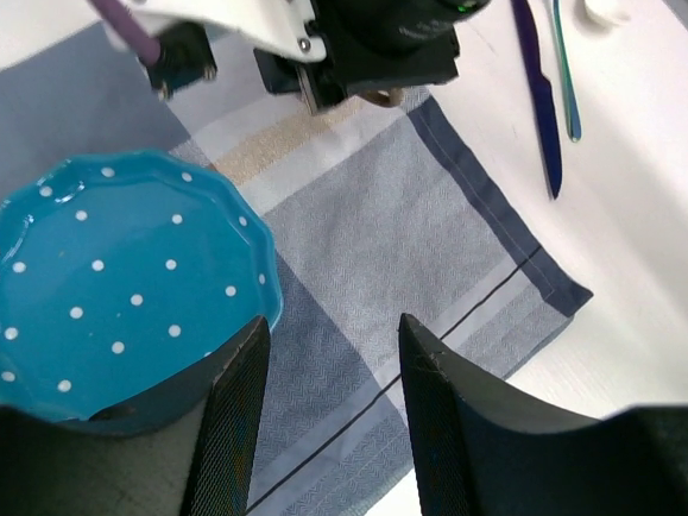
Please tell me the depth of the teal-handled utensil seen at (562, 64) as seen from the camera. Answer in a sentence.
Answer:
I'd estimate 43.7 centimetres.
Camera-wise, the dark blue knife seen at (536, 88) or the surface at (157, 282), which is closer? Answer in a sentence.
Answer:
The surface at (157, 282) sits closer.
What's the range from the camera to the teal white-dotted bowl seen at (109, 290)? Answer in a sentence.
Answer:
I'd estimate 30.6 centimetres.
Looking at this photo, is the surface at (239, 316) farther from the camera than the surface at (643, 228)?
Answer:
No
Calculate the distance from the teal-handled utensil seen at (562, 64) to the teal white-dotted bowl seen at (109, 290). Tell me briefly.
Answer:
Looks like 43.3 centimetres.
